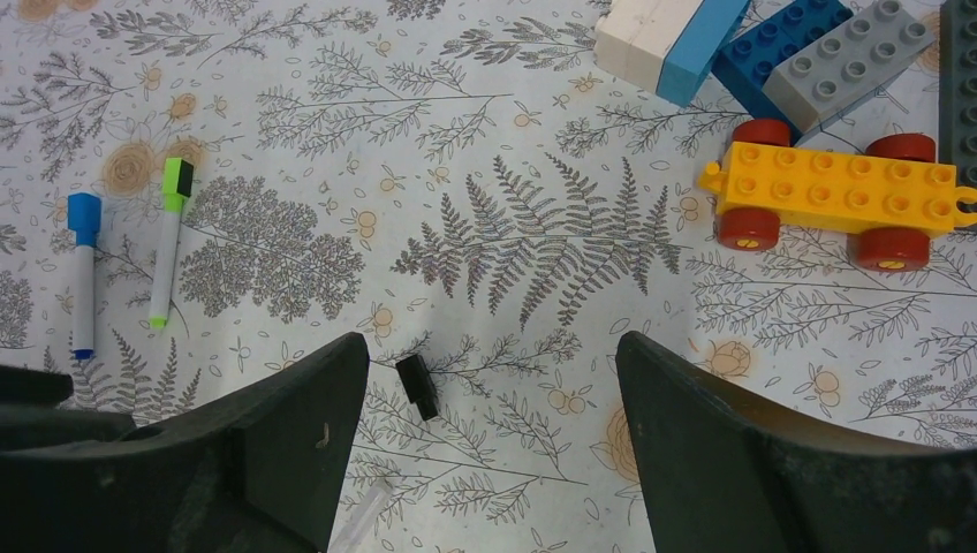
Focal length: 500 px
Along the tool's pointing axis, how far past the tip is the blue cap at x=83, y=202? Roughly is fine.
16 centimeters
Is the white pen barrel at x=171, y=216 left or right of the robot hand?
Left
In the direction the fingers point, how far is the white pen barrel at x=171, y=216 ahead of the jaws? Roughly is fine.
15 centimeters
Tell me the sideways offset of the blue cap at x=83, y=202 relative to the end effector. Roughly is fine.
Left 26 centimeters
